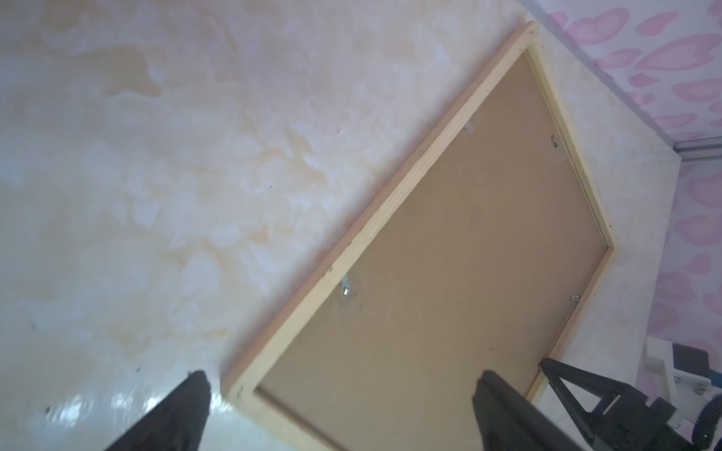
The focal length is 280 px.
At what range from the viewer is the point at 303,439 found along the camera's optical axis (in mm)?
236

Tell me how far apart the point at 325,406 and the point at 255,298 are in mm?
115

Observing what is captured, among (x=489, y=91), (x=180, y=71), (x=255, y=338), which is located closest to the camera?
(x=180, y=71)

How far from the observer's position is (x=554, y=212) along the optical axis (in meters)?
0.39

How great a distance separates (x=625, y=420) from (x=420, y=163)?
315 millimetres

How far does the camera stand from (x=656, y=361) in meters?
0.34

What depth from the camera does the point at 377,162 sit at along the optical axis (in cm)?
25.4

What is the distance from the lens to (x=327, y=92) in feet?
0.74

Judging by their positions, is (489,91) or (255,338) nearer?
(255,338)

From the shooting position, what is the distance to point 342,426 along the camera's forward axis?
0.25 metres

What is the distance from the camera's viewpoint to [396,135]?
0.26 m

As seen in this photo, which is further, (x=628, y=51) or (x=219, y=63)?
(x=628, y=51)

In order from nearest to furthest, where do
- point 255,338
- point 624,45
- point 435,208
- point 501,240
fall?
point 255,338 → point 435,208 → point 501,240 → point 624,45

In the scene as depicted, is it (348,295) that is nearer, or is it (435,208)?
(348,295)

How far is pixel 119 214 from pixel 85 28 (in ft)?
0.33

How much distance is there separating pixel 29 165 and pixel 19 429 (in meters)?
0.14

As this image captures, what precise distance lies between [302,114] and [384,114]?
76 millimetres

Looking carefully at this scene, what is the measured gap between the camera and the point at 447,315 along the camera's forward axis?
1.010ft

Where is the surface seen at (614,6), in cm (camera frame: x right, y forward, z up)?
(29.9, 35.9, 24.4)

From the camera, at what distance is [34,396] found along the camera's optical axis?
149mm

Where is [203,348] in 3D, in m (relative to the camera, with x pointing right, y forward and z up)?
(-0.114, 0.193, -0.083)

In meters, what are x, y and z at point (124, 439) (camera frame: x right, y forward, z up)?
(-0.056, 0.062, -0.047)

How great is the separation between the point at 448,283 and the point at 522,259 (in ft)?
0.41
